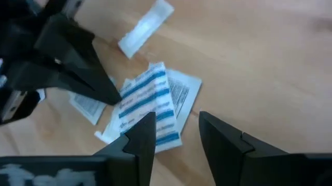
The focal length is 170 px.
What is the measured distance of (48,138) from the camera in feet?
0.664

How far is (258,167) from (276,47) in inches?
3.06

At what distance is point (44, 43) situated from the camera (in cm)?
12.6

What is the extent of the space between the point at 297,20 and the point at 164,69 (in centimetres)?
9.0

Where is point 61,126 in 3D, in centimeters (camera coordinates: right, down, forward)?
(-11.8, 3.8, 19.4)

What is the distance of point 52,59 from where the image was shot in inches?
5.71

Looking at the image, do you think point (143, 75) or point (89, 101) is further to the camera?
point (89, 101)

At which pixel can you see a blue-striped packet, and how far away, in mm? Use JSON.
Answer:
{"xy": [147, 103], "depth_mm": 137}

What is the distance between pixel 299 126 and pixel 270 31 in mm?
58

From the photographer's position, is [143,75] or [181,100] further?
[143,75]

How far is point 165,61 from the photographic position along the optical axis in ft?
0.457

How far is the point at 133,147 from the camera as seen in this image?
0.063 meters

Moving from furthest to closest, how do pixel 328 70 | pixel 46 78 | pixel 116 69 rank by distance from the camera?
pixel 116 69
pixel 46 78
pixel 328 70

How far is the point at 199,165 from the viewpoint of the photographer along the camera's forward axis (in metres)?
0.108

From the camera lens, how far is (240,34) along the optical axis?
11.3 centimetres

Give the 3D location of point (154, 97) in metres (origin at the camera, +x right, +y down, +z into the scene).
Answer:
(-0.008, 0.004, 0.135)

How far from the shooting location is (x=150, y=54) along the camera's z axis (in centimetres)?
14.9

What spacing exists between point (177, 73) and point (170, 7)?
0.063 m
